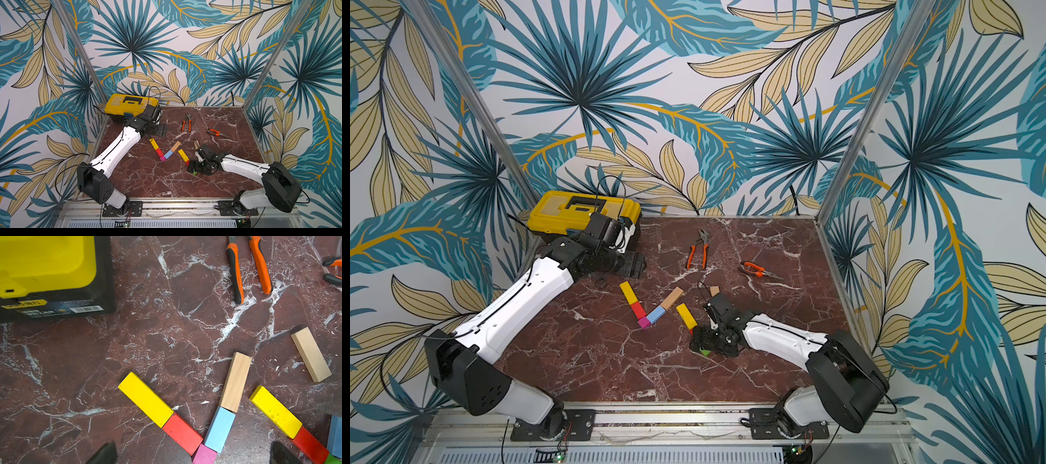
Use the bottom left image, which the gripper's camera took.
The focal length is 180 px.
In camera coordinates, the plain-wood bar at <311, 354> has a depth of 32.9 centimeters.
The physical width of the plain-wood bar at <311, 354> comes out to 3.5 centimeters.
